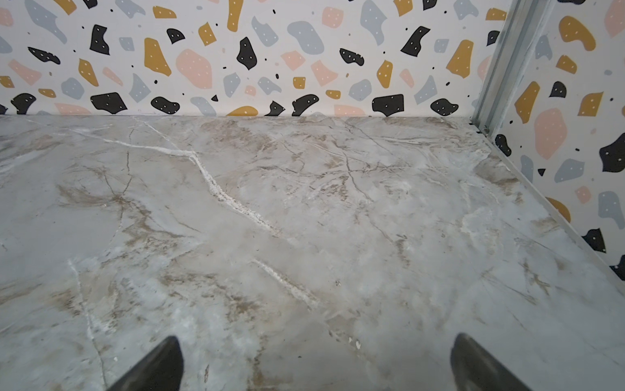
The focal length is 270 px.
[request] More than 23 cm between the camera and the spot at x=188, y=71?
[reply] Yes.
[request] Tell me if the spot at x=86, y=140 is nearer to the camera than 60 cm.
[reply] Yes.
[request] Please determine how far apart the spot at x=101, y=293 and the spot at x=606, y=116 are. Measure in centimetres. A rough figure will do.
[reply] 52
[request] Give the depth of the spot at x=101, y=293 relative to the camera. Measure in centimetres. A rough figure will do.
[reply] 22
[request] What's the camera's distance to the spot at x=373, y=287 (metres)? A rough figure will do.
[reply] 0.22
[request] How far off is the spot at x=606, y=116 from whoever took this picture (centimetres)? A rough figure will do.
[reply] 30
